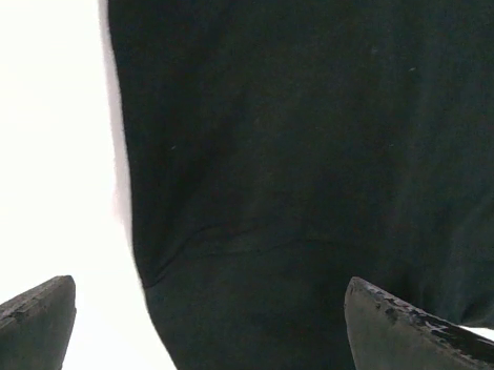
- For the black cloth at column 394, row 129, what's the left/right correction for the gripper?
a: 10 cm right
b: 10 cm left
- a
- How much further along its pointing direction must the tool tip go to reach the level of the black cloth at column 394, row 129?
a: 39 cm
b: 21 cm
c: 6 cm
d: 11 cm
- d
